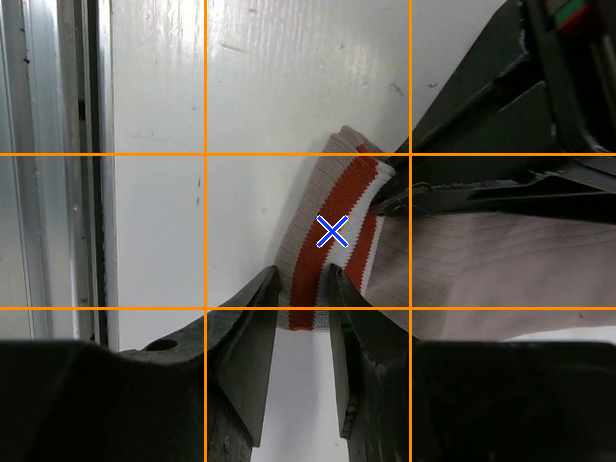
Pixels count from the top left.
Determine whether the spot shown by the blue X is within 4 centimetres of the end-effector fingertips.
yes
